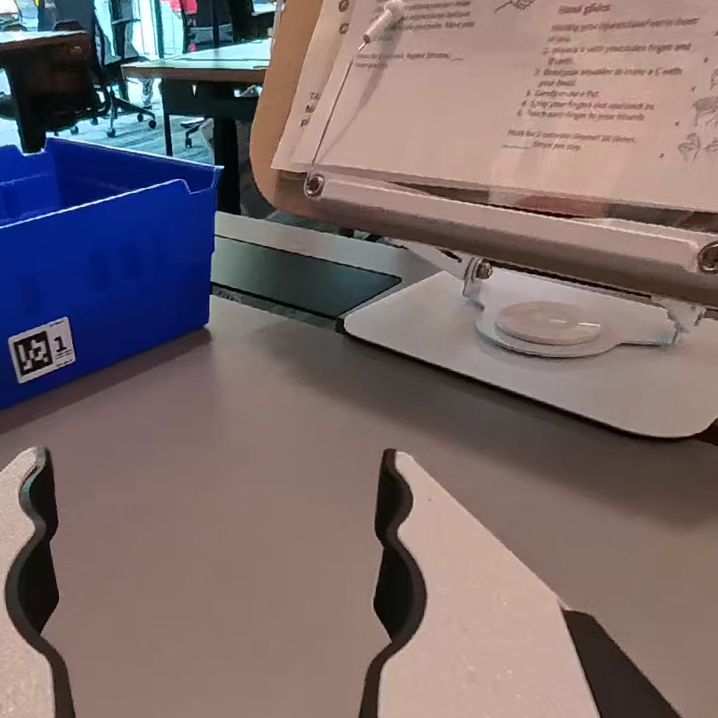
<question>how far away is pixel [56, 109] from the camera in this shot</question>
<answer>139.4 inches</answer>
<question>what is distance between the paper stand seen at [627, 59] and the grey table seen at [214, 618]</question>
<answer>11.3 inches</answer>
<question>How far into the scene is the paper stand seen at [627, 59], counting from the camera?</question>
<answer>13.5 inches</answer>
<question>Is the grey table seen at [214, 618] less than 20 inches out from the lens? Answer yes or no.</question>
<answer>yes</answer>
